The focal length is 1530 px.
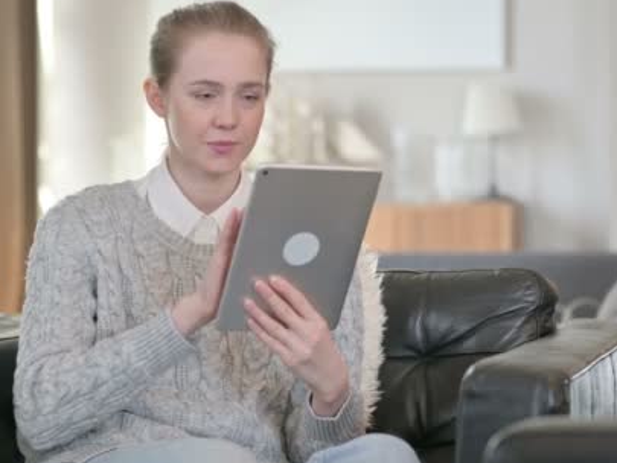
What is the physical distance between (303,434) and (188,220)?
353 mm

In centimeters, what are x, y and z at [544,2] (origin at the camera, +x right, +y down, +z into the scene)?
(105, -102, 685)

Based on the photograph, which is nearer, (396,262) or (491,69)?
(396,262)

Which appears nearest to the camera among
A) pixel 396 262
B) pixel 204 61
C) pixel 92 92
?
pixel 204 61

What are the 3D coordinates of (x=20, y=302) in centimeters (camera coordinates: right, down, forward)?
(-112, 28, 599)

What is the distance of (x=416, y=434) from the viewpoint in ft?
8.14

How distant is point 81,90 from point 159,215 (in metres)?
4.71

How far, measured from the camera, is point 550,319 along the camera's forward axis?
8.42 ft

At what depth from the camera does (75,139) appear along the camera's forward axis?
268 inches

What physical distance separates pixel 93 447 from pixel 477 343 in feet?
2.47

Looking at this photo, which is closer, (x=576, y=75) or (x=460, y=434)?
(x=460, y=434)

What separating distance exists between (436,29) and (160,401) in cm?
497

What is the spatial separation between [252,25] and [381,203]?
449cm

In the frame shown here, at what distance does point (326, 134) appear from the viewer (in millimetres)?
6869

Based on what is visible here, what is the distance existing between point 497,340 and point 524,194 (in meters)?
4.44

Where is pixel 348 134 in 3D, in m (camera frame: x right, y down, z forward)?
(0.18, -0.43, 6.80)

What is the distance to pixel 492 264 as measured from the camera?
529 cm

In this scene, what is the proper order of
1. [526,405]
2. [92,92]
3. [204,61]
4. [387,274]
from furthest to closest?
[92,92] > [387,274] > [204,61] > [526,405]

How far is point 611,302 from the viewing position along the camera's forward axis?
4.23 m

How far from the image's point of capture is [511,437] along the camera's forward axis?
1.12 metres

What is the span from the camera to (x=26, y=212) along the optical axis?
20.1ft

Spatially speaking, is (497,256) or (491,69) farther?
(491,69)

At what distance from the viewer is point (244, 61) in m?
2.14
